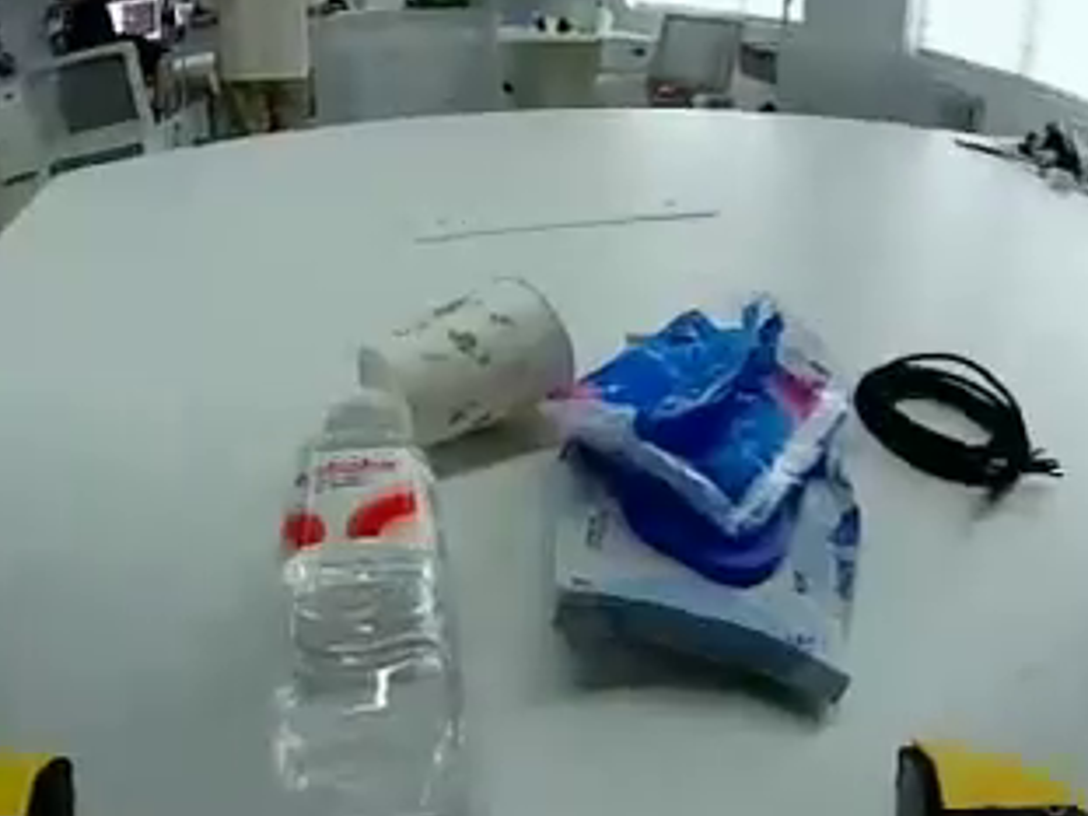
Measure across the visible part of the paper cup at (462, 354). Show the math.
Physical size ≈ 5.7 cm
Edges: (439, 306), (495, 419)
Size in the image = √((495 − 439)² + (419 − 306)²) = 126 px
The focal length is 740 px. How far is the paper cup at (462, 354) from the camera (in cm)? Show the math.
Distance = focal length × physical size ÷ size in the image = 740 × 5.7 ÷ 126 = 33.5 cm
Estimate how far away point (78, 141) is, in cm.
214.8
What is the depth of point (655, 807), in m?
0.196
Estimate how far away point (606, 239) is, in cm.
59.4
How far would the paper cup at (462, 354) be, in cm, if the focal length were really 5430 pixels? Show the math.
Distance = focal length × physical size ÷ size in the image = 5430 × 5.7 ÷ 126 = 245.6 cm
